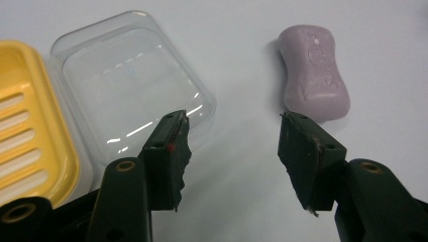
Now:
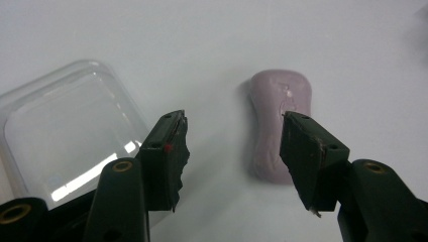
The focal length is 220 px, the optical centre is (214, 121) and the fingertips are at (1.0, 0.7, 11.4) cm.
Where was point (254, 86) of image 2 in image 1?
[284, 38]
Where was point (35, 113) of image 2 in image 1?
[89, 57]
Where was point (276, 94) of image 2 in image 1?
[304, 41]
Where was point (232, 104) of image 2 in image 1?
[263, 58]
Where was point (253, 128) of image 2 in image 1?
[282, 74]
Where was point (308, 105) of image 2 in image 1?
[333, 53]
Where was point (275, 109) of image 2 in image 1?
[304, 52]
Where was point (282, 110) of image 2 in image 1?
[310, 53]
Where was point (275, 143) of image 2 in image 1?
[305, 78]
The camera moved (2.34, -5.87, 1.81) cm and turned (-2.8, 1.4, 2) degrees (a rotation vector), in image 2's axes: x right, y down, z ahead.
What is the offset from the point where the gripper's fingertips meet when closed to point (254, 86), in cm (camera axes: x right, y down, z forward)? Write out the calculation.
In image 1: (284, 38)
Lens distortion: small
With the camera's turn undone = (284, 38) rotated by (2.8, -1.4, -2) degrees = (276, 24)
Parallax in y = 24 - 86 = -62 px
Pixels from centre = 24 - 121 = -97 px
Depth = (focal length * move down - pixels from centre * move ahead) / parallax = (220 * (-5.87) - (-97) * 1.81) / (-62) = (-1291.4 - (-175.57)) / (-62) = -1115.83 / (-62) = 18.0 cm
Right of the camera = (x - centre x) * depth / focal length = (254 - 214) * 18.0 / 220 = 3.3 cm
Down from the camera = (y - centre y) * depth / focal length = (86 - 121) * 18.0 / 220 = -2.9 cm
From the fingertips = (right, down, depth) - fingertips = (3.3, -2.9, 18.0) - (1.0, 0.7, 11.4) = (2.3, -3.6, 6.6) cm
Between the fingers? no
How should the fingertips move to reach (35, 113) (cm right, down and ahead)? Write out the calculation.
In image 1: (89, 57)
Lens distortion: small
With the camera's turn undone = (89, 57) rotated by (2.8, -1.4, -2) degrees = (77, 49)
Parallax in y = 49 - 113 = -64 px
Pixels from centre = 49 - 121 = -72 px
Depth = (focal length * move down - pixels from centre * move ahead) / parallax = (220 * (-5.87) - (-72) * 1.81) / (-64) = (-1291.4 - (-130.32)) / (-64) = -1161.08 / (-64) = 18.1 cm
Right of the camera ≈ -14.9 cm
Down from the camera ≈ -0.6 cm
From the fingertips = (right, down, depth) - fingertips = (-14.9, -0.6, 18.1) - (1.0, 0.7, 11.4) = (-15.9, -1.3, 6.7) cm
Between the fingers? no
